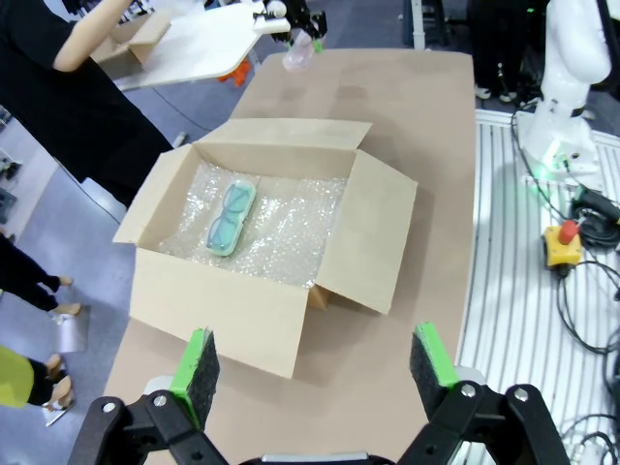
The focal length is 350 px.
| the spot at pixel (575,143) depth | 0.6 metres |
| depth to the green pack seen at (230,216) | 0.7 metres |
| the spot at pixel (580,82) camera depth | 0.5 metres |
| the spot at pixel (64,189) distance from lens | 2.6 metres |
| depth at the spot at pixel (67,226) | 2.3 metres |
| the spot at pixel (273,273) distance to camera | 0.6 metres |
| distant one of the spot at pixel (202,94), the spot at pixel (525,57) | the spot at pixel (202,94) |
